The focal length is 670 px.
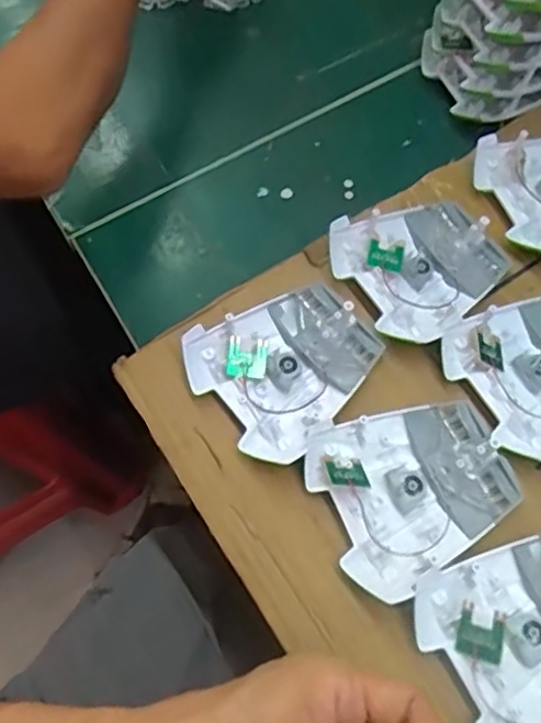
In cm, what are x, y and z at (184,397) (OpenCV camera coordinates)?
(-5.2, 2.1, 41.7)

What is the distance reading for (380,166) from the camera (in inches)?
19.68

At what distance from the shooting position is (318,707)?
0.290 meters

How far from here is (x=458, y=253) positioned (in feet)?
1.471

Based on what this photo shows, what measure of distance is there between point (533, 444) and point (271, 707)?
0.209m

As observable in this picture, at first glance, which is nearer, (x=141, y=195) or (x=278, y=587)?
(x=278, y=587)

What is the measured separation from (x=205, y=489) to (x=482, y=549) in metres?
0.159

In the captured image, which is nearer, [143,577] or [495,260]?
[495,260]

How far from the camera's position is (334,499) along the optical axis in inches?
15.30

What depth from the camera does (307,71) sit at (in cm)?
54.2

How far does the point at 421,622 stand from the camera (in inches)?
14.16

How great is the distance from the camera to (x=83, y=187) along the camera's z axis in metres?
0.509

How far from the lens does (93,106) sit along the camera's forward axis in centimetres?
41.1

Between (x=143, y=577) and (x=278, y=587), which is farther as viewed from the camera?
(x=143, y=577)

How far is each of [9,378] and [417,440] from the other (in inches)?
16.01

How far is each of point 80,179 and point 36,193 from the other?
9.7 cm

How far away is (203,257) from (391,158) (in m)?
0.164

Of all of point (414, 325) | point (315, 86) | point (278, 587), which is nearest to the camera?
point (278, 587)

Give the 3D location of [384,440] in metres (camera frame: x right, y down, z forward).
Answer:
(0.068, 0.046, 0.402)

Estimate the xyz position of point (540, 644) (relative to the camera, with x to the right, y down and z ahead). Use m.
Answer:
(0.141, 0.146, 0.357)

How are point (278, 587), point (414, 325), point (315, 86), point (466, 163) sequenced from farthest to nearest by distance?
point (315, 86)
point (466, 163)
point (414, 325)
point (278, 587)

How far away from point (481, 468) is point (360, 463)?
70 mm

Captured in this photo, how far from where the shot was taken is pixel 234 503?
39.7 cm
